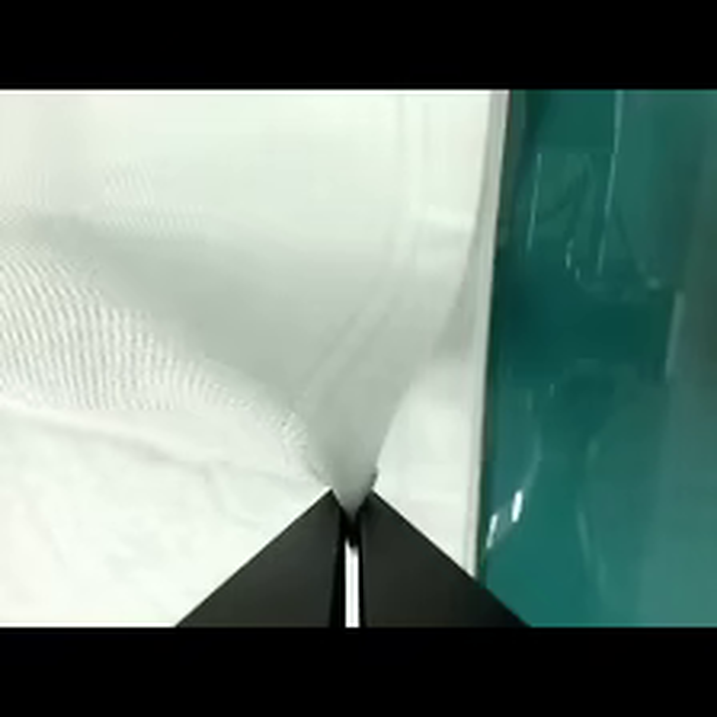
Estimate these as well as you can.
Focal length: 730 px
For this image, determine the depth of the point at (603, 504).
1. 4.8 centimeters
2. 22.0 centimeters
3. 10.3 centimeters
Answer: 2.
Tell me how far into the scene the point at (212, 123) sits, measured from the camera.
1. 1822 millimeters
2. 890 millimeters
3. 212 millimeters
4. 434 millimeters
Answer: 3.
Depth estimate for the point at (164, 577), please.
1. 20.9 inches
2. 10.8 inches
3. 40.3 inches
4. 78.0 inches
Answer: 2.
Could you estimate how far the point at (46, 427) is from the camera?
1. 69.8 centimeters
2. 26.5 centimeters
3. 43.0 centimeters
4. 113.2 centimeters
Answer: 2.
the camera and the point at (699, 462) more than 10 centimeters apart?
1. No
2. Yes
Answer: 2.
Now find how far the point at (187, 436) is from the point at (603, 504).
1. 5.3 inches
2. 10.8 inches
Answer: 1.
